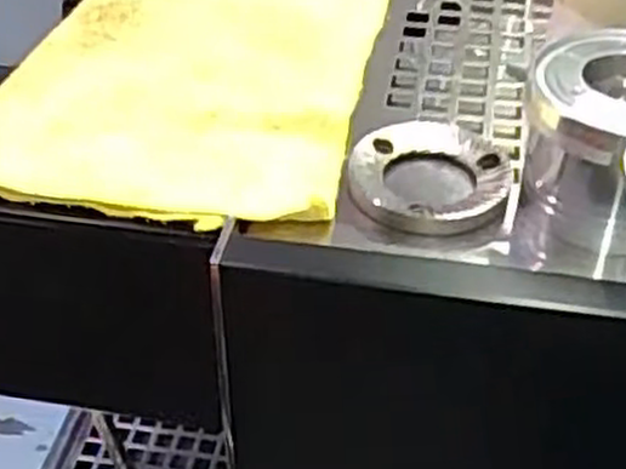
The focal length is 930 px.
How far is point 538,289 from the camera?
0.988 feet

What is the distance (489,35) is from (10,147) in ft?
0.799

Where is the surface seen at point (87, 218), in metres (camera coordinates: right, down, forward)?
(-0.085, -0.006, 0.351)

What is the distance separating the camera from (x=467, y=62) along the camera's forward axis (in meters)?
0.452

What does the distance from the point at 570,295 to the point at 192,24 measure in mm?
242

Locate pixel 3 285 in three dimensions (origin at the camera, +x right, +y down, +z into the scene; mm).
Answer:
(-202, 33, 601)

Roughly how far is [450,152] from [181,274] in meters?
0.257

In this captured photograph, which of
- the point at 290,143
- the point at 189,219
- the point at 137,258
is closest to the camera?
the point at 189,219

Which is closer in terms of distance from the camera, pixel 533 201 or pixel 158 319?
pixel 533 201

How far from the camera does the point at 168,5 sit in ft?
1.537

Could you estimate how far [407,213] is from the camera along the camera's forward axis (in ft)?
1.139

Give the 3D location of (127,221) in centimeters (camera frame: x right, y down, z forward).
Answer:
(-6.9, -0.5, 34.6)

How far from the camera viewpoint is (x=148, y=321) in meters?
0.610

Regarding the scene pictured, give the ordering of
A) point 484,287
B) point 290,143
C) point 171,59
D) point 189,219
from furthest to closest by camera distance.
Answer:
point 171,59 → point 290,143 → point 189,219 → point 484,287

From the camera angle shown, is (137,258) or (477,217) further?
(137,258)

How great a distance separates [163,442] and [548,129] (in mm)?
383

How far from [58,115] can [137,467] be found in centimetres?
28.6

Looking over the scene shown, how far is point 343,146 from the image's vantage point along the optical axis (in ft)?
1.264

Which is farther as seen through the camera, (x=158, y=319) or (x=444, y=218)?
(x=158, y=319)

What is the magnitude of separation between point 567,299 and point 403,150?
111 millimetres

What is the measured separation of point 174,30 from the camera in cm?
44.8

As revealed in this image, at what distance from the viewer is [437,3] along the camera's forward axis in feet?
1.675

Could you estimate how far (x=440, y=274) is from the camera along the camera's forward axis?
0.309 meters
